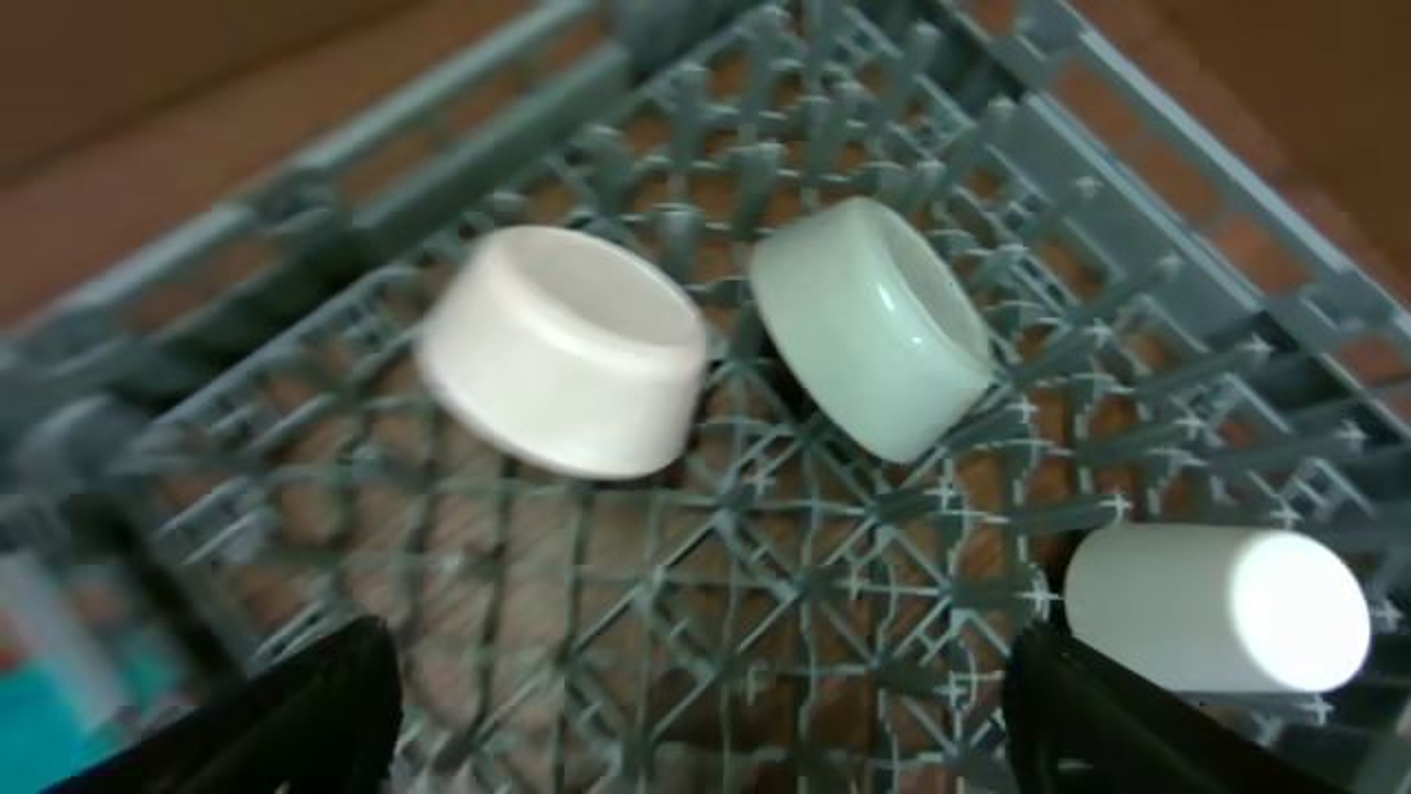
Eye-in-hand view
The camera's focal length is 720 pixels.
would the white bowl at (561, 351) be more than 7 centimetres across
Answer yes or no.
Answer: yes
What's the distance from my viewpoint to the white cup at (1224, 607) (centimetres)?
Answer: 25.6
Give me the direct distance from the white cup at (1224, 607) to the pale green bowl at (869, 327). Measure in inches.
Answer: 6.4
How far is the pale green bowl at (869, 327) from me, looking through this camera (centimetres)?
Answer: 26.1
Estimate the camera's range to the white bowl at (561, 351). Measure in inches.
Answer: 9.8
